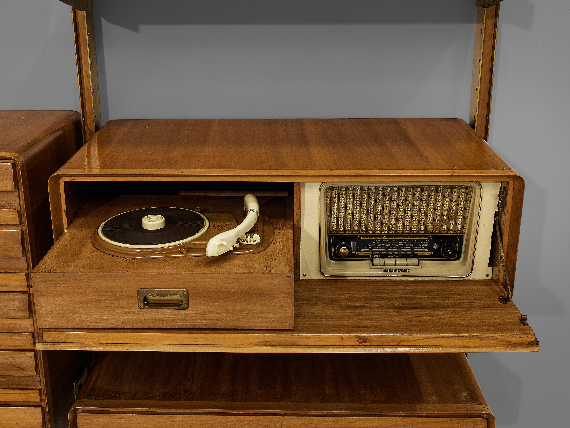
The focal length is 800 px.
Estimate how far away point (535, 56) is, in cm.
201.8
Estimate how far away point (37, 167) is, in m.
1.747
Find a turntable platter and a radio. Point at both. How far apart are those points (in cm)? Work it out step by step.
Turntable platter: at (153, 237), depth ~ 166.9 cm
Radio: at (397, 229), depth ~ 181.2 cm
Difference in the image plane ~ 52.7 cm
Depth difference = 181.2 - 166.9 = 14.3 cm
Straight-line distance = sqrt(difference in the image plane**2 + depth difference**2) = sqrt(52.7**2 + 14.3**2) = 54.6 cm
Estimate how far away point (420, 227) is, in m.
1.810
